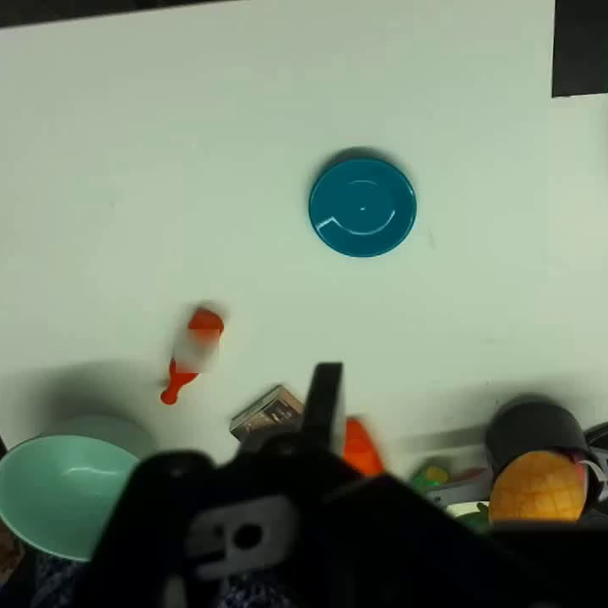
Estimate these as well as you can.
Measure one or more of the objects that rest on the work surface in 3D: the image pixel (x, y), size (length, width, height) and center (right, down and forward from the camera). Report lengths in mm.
orange plastic object: [204, 329]; [114, 34, 20]; [-116, 54, 661] mm

